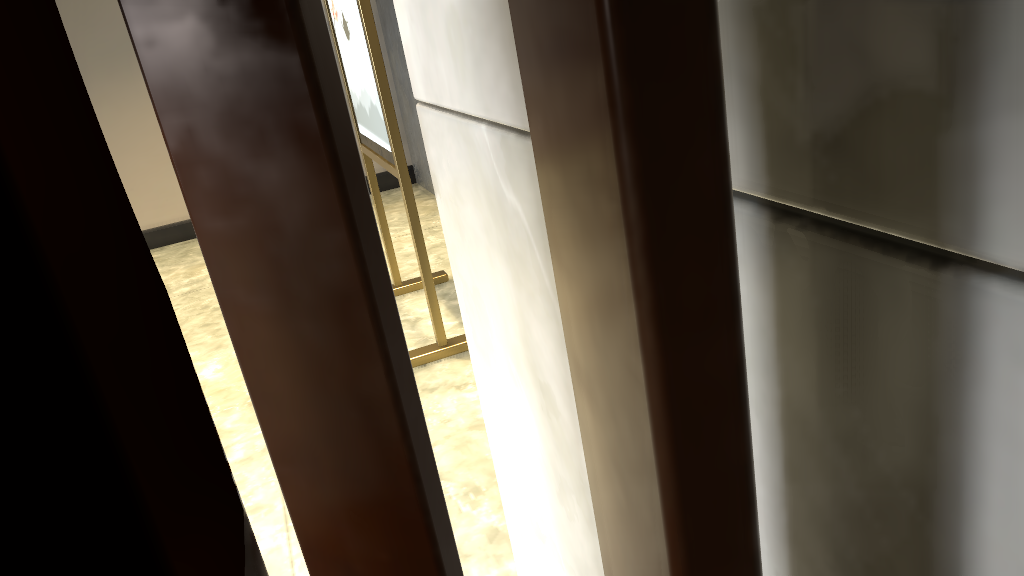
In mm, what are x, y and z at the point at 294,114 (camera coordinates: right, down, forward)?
(-83, -67, 301)

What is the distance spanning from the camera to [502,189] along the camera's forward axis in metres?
0.536

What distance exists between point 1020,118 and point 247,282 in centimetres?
28.5

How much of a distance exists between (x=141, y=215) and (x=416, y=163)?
137.5cm

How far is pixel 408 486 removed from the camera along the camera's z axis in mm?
359

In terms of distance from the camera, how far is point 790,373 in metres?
0.272

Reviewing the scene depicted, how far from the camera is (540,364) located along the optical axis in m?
0.569

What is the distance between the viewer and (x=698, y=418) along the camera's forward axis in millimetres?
161

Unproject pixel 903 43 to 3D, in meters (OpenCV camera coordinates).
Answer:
(0.094, -0.059, 0.188)

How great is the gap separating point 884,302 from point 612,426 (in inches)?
3.42

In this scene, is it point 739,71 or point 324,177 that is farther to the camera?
point 324,177

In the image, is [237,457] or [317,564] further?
[237,457]

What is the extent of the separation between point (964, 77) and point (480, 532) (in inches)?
52.11

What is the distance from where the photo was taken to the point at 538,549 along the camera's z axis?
76.0 cm

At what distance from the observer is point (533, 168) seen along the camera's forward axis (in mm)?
464

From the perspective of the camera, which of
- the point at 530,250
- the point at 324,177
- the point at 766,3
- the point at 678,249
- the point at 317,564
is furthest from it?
the point at 530,250

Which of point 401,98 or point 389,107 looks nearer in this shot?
point 389,107

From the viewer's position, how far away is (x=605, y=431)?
0.682 ft

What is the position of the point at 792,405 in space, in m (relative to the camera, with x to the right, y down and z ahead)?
(0.099, 0.041, 0.276)

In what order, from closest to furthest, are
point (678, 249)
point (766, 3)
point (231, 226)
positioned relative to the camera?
1. point (678, 249)
2. point (766, 3)
3. point (231, 226)

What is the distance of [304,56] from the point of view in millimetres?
291

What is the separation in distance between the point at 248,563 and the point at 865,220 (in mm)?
226

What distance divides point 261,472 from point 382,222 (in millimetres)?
1041
